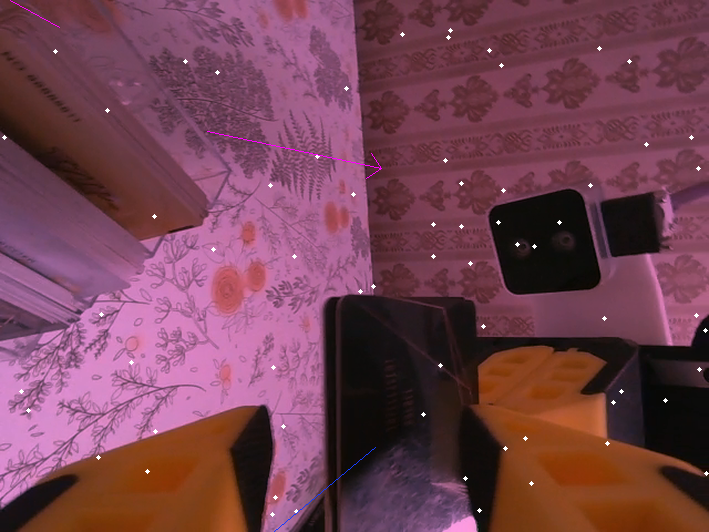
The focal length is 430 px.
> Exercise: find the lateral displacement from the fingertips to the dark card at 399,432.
The arm's lateral step to align the jaws with the dark card at 399,432 is 7 mm to the right.
